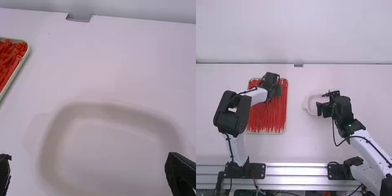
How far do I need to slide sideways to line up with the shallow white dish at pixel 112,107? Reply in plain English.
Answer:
4 centimeters to the right.
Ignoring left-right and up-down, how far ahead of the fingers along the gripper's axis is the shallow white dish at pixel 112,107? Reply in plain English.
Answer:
Estimated 15 centimeters.
